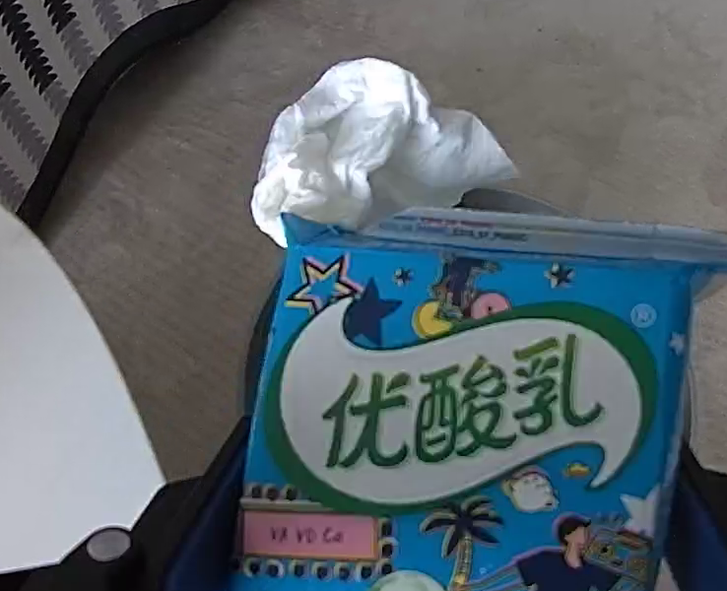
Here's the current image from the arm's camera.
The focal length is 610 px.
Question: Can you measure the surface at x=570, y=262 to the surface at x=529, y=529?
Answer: That's roughly 4.2 centimeters.

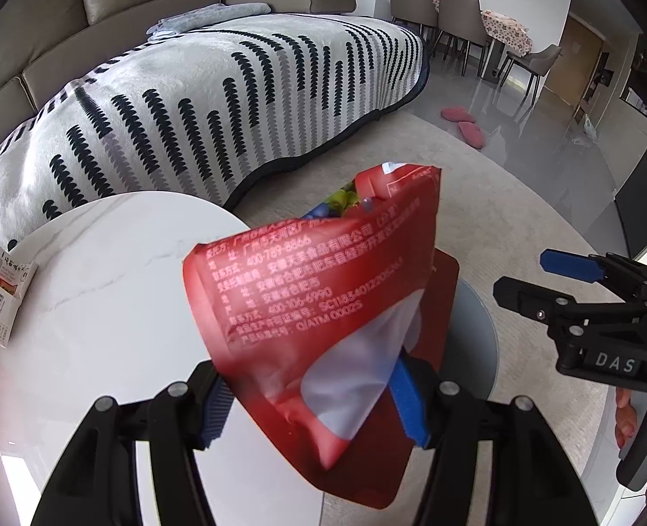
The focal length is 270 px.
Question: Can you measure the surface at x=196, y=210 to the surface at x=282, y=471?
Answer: That's roughly 18.7 centimeters.

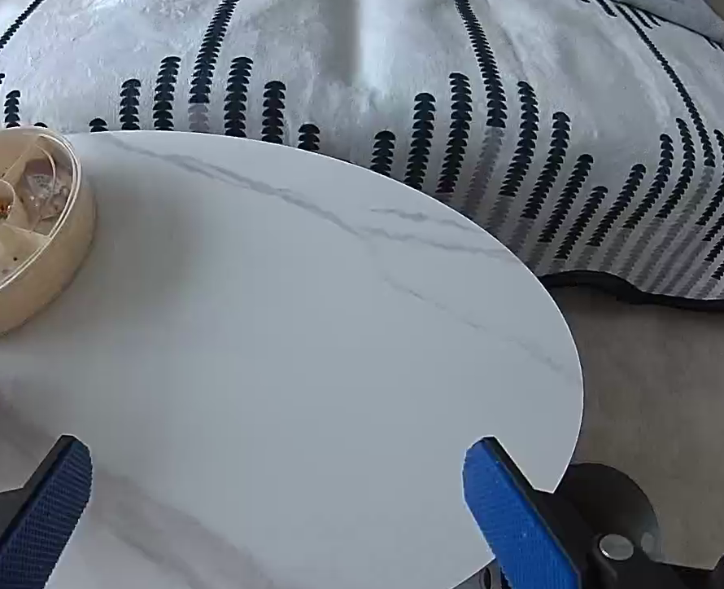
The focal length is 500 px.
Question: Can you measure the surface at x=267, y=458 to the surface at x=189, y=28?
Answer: That's roughly 58.0 centimeters.

